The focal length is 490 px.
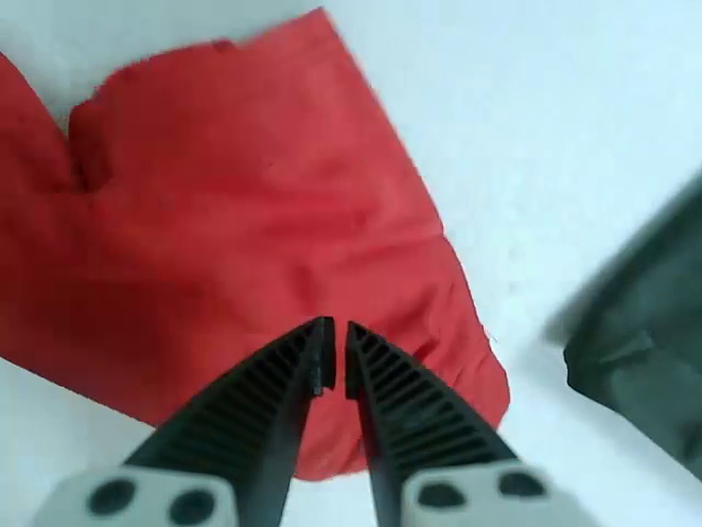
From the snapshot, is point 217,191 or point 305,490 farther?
point 305,490

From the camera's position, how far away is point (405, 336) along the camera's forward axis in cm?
22.2

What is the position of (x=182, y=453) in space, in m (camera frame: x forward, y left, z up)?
(0.085, 0.031, -0.033)

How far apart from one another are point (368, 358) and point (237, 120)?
0.13 meters

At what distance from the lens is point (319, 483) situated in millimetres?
258

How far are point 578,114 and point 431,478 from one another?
0.18m

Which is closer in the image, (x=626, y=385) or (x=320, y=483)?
(x=626, y=385)

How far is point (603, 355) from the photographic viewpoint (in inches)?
8.42

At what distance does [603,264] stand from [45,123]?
0.25 meters

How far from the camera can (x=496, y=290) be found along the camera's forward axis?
230mm

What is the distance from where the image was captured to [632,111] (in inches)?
8.16

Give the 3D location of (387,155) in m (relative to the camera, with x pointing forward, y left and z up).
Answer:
(0.209, -0.011, 0.046)

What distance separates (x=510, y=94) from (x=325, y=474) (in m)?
0.20

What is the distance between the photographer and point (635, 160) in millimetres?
213

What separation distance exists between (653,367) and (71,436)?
27.4 centimetres

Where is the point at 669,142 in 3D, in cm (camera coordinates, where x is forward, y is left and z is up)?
(21.1, -13.1, 5.2)

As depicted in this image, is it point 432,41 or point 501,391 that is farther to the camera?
point 501,391

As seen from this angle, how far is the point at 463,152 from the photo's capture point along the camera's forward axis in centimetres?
21.1

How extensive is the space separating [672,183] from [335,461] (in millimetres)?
205

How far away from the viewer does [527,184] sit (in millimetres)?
216

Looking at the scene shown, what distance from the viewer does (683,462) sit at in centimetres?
21.9
